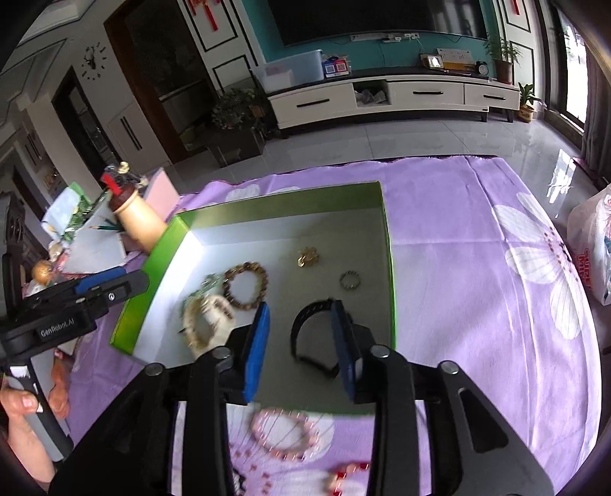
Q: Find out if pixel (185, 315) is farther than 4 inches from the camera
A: Yes.
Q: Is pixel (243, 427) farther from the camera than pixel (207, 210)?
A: No.
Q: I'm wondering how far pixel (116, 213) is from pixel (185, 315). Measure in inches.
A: 9.2 inches.
